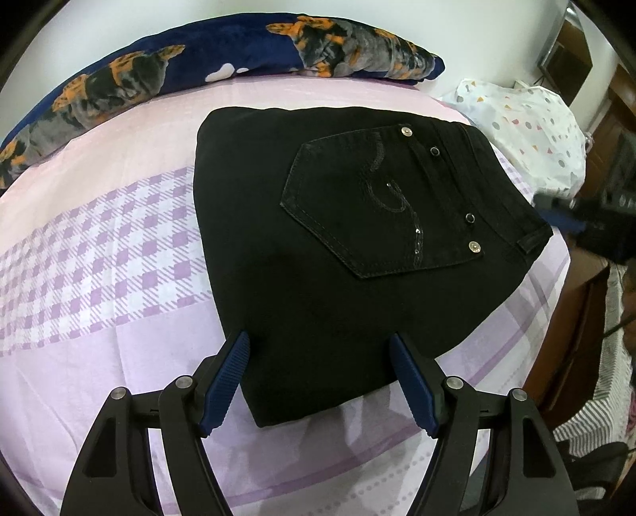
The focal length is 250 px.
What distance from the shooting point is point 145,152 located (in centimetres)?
19.6

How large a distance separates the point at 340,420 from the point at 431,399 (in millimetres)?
79

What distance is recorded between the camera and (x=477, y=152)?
0.181 m

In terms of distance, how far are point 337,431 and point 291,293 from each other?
3.45 inches

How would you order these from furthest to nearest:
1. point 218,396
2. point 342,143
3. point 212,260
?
point 342,143
point 212,260
point 218,396

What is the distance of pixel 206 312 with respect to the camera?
140mm

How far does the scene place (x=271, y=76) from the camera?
0.331 metres

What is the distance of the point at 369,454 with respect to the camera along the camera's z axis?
11.6 centimetres

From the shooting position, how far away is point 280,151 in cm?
15.8

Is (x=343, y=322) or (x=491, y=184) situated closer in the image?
(x=343, y=322)

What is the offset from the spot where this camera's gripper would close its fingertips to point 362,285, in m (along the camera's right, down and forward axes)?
(0.025, -0.025, 0.006)

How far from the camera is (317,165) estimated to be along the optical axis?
0.157 m

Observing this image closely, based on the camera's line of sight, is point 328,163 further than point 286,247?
Yes

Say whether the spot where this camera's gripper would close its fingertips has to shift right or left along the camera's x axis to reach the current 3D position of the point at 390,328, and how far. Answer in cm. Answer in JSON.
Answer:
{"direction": "right", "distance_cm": 4.0}

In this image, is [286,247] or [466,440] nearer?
[466,440]

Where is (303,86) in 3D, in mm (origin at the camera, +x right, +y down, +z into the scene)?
(-26, -304, 325)

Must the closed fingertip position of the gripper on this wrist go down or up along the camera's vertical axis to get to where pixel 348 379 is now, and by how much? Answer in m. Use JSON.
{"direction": "down", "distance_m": 0.024}

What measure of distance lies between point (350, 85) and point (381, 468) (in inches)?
21.23

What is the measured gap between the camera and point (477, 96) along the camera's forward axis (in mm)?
564

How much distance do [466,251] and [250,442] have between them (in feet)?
0.631

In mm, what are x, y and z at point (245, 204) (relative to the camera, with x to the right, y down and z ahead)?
(-46, -40, 145)

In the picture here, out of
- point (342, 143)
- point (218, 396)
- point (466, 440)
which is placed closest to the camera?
point (466, 440)

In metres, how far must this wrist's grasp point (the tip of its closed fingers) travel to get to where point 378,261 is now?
0.054

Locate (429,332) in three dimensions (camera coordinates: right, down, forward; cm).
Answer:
(6.6, 3.9, 13.3)

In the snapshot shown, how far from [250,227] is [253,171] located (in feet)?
0.140

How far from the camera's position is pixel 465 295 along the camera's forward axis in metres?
0.145

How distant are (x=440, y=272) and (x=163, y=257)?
7.51 inches
